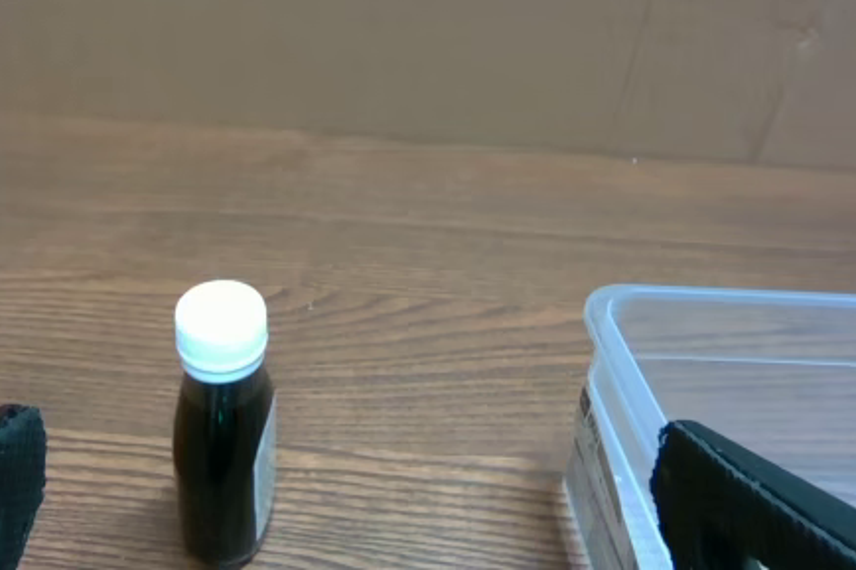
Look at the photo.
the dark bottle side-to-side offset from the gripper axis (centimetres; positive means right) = -3.9
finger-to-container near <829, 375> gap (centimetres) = 27.3
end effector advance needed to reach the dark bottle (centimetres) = 8.5
